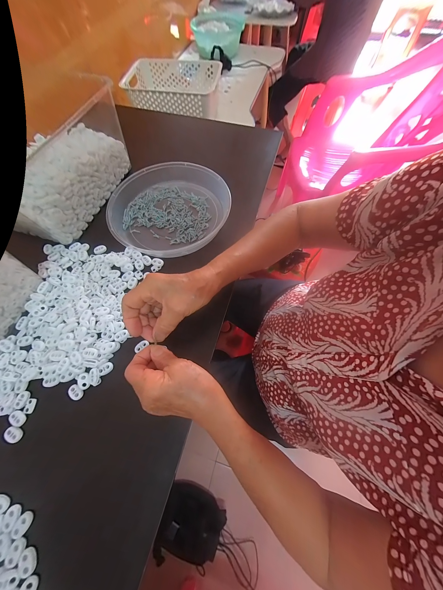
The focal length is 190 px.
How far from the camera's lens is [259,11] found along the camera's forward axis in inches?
38.35

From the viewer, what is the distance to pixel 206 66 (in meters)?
0.682

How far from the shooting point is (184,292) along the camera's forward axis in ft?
0.735

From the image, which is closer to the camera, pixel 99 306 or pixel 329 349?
pixel 329 349

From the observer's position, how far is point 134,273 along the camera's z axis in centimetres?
34.9

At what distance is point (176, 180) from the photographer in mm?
440

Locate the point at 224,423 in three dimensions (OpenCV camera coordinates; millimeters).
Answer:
(3, 136, 202)

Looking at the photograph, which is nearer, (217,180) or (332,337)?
(332,337)

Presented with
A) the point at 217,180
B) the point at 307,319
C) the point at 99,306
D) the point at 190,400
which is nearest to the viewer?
the point at 190,400

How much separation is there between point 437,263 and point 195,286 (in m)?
0.216

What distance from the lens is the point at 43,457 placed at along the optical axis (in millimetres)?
249

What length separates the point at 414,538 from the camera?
0.141 meters

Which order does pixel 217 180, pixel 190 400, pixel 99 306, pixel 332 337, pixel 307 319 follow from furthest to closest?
pixel 217 180, pixel 99 306, pixel 307 319, pixel 332 337, pixel 190 400

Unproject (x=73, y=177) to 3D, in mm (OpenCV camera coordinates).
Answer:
(-260, -206, 337)

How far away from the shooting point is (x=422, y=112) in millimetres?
808

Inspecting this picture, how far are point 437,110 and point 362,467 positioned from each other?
51.31 inches

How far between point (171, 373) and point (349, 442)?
0.626ft

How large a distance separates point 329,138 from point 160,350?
1.360 m

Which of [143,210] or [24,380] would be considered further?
[143,210]

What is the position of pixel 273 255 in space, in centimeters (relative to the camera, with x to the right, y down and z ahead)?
(8.3, -6.3, 30.8)

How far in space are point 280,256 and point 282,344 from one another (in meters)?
0.149

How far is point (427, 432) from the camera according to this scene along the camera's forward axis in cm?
13.9

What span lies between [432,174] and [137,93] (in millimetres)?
853
